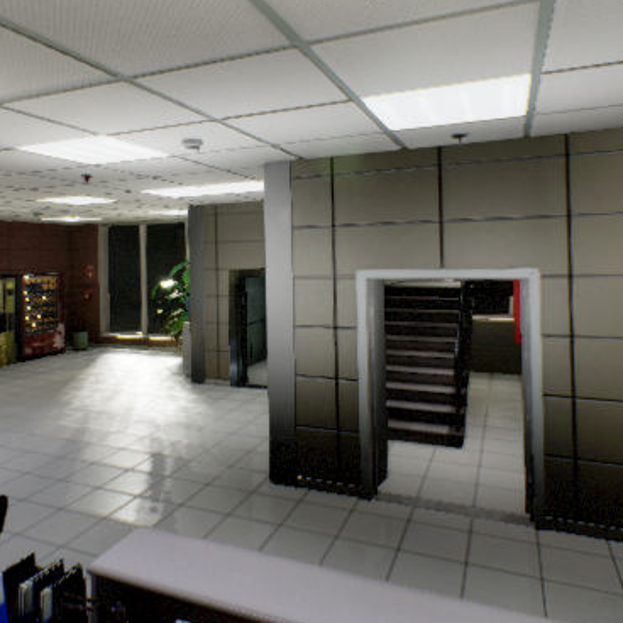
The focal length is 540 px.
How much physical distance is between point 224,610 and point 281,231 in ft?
13.2

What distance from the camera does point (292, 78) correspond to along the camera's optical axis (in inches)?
112

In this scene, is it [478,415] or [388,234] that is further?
[478,415]

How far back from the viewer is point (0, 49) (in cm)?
221

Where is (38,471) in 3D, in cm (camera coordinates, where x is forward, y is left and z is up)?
(593, 304, -174)

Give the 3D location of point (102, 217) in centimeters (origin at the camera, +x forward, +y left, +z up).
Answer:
(1187, 484, 219)

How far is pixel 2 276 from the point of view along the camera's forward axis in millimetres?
11938

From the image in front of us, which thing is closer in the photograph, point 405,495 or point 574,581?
point 574,581

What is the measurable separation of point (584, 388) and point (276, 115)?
3.34 m

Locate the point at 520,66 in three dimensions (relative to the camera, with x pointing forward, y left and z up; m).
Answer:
(2.84, -1.08, 1.30)

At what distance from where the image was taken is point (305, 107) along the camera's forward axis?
3.44 meters

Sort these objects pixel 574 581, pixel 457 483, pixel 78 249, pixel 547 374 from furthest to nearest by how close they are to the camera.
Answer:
pixel 78 249, pixel 457 483, pixel 547 374, pixel 574 581

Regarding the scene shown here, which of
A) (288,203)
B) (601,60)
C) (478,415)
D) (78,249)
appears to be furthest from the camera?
(78,249)

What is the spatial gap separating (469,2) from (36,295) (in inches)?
491

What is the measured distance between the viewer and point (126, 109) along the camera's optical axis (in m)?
3.26

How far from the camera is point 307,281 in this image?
5449mm

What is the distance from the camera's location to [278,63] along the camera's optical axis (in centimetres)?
259

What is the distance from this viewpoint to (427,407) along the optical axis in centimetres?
731

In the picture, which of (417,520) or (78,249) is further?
(78,249)

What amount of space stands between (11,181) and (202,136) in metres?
3.42

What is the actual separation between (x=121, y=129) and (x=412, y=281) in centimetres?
805

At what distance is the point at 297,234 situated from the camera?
5430 millimetres

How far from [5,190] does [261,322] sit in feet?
20.8
